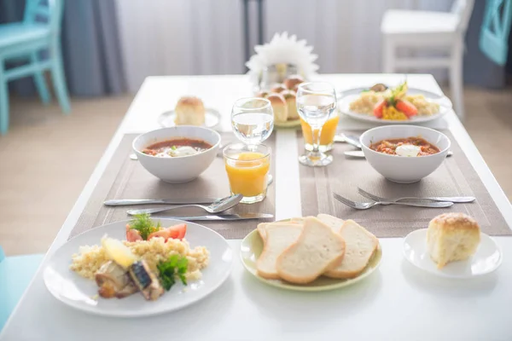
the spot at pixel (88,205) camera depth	1.65 meters.
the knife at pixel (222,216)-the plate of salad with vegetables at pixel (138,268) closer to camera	The plate of salad with vegetables.
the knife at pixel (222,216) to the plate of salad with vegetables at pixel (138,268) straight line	0.27 meters.
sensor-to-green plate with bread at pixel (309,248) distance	1.38 meters.
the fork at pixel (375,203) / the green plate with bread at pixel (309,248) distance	0.26 meters.
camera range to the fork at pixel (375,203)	1.61 meters.
